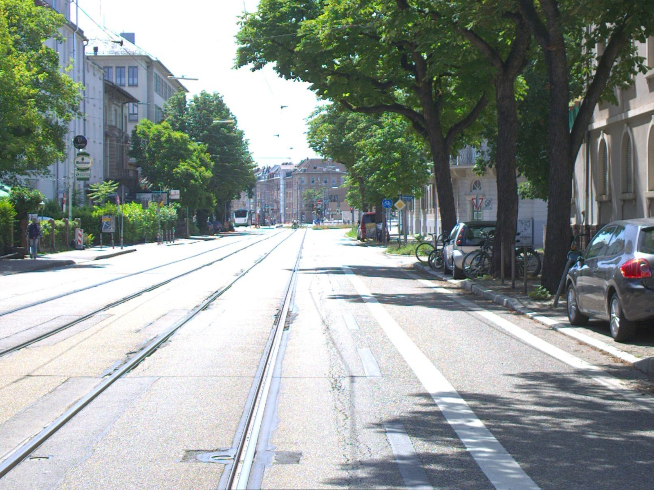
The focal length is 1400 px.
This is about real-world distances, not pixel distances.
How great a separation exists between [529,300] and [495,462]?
599 inches

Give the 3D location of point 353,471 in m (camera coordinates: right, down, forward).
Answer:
(0.16, 1.35, 8.40)

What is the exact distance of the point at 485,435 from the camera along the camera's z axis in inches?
390

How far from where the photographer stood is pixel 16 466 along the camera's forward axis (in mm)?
8616

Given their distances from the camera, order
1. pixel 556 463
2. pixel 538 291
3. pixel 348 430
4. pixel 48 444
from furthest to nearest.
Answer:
pixel 538 291, pixel 348 430, pixel 48 444, pixel 556 463

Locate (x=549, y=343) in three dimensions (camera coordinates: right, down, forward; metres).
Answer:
(2.71, 1.19, 17.10)

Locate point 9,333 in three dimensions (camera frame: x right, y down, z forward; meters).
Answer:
(-4.11, 1.14, 18.06)

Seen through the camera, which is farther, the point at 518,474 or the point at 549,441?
the point at 549,441

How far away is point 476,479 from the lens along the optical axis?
8197mm

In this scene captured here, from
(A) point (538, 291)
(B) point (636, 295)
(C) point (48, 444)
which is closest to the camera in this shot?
(C) point (48, 444)

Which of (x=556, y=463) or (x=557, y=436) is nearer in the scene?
(x=556, y=463)

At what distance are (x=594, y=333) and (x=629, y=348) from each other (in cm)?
196

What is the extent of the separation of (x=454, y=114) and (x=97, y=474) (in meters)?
37.2

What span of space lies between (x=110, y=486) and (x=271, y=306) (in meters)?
15.0

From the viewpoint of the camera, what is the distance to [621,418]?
427 inches

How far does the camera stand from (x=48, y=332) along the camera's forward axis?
60.1 feet

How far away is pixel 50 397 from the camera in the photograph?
461 inches

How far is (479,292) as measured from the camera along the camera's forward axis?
90.2 feet

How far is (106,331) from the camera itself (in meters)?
18.2

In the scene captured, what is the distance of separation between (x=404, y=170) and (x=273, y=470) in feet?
194

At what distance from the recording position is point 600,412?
1111 centimetres

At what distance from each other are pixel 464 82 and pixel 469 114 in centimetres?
161

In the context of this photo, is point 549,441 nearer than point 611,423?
Yes
